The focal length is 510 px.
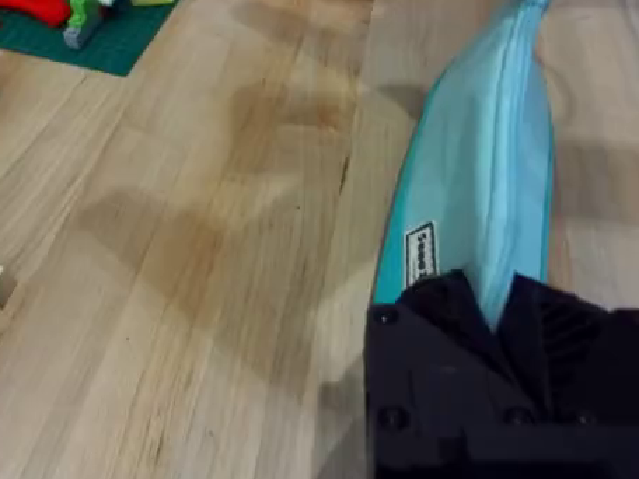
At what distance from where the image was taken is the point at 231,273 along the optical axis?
0.262m

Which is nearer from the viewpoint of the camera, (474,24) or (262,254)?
(262,254)

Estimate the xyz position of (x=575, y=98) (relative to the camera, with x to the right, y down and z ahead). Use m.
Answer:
(0.187, -0.103, 0.362)

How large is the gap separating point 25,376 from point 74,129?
0.147 meters

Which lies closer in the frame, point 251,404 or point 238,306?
point 251,404

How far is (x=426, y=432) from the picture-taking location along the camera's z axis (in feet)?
0.331

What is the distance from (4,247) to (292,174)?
15.0 cm

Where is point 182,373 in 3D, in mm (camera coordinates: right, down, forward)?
(-61, 60, 233)

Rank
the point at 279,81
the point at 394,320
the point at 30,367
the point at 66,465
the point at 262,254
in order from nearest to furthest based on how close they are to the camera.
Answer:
1. the point at 394,320
2. the point at 66,465
3. the point at 30,367
4. the point at 262,254
5. the point at 279,81

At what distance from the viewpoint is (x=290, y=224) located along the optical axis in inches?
11.10

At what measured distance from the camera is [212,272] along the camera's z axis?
262mm

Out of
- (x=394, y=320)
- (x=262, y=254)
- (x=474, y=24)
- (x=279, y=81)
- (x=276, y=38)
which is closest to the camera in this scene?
(x=394, y=320)

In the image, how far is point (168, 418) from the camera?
0.222 m

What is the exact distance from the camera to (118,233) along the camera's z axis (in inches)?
10.67

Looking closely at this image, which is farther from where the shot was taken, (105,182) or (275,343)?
(105,182)

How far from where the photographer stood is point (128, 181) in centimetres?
29.0

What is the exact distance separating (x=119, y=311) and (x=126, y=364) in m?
0.027

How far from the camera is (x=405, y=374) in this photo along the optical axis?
11.8 centimetres

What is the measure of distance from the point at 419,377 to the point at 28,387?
18.5 centimetres

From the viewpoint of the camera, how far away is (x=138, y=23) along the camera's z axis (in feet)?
1.194

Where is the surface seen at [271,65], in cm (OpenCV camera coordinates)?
(-3.2, -11.9, 35.4)

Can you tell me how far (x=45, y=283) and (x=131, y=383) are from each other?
0.068m

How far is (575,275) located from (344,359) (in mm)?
141
